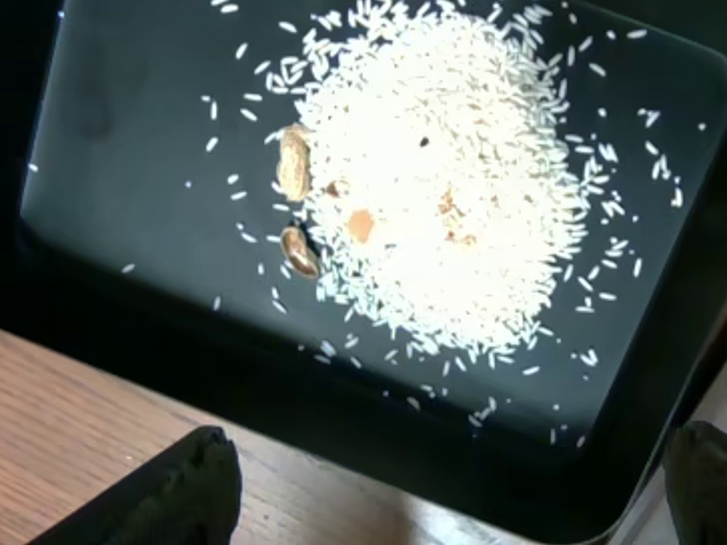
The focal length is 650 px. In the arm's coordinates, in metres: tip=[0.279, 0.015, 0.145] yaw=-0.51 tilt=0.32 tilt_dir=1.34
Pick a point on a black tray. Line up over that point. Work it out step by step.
Black tray: at (25, 237)
Where the gripper would land: (479, 258)
Offset right in the image ≈ -0.189 m
Offset up in the image ≈ 0.003 m
Image right, in the arm's axes = (cos(yaw), sin(yaw)) = (cos(-0.51), sin(-0.51)) = (0.873, -0.488)
Image up, in the arm's axes = (-sin(yaw), cos(yaw)) = (0.488, 0.873)
Move = offset right × image right + offset up × image up = -0.189 × (0.873, -0.488) + 0.003 × (0.488, 0.873) = (-0.164, 0.095) m
Goal = tip + move = (0.279, 0.015) + (-0.164, 0.095) = (0.115, 0.110) m
Distance to move = √((-0.164)² + 0.095²) = 0.190 m
Lined up before moving (within 0.02 m)? 0.190 ≥ 0.02, so no
